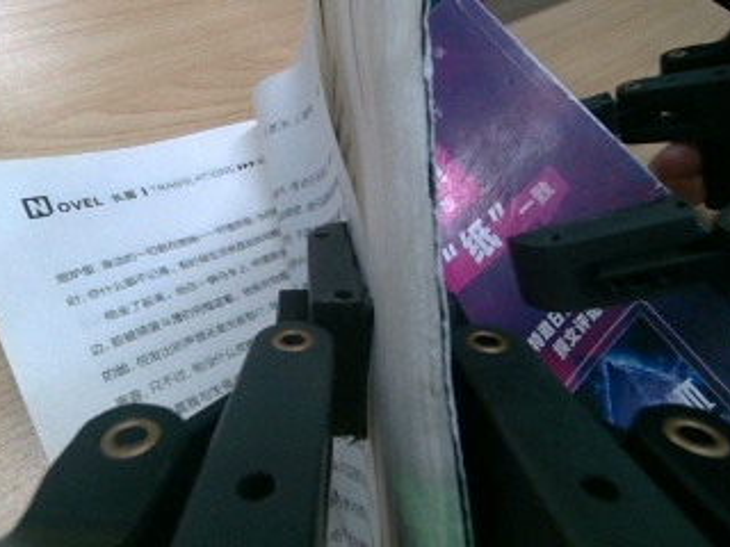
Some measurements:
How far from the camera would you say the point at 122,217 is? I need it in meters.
~0.139 m
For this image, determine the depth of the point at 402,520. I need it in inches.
~2.8 in
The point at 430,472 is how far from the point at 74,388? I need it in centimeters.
~8.9 cm
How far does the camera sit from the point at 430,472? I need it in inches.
~2.7 in
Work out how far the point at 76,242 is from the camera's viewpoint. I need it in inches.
~5.2 in
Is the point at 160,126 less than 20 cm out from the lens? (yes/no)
Yes
